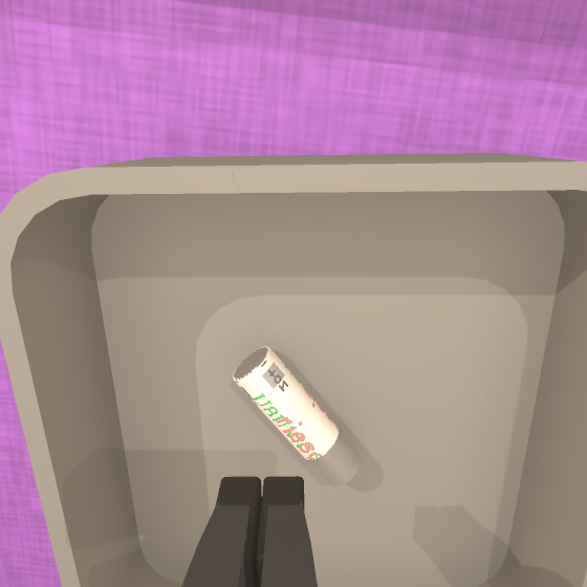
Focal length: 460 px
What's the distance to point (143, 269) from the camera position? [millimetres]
198
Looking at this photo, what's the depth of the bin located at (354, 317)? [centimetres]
20
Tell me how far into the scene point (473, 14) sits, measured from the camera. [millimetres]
165
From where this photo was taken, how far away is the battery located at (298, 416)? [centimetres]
20
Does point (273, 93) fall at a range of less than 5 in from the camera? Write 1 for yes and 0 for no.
0
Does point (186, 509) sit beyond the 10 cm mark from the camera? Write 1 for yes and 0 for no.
1
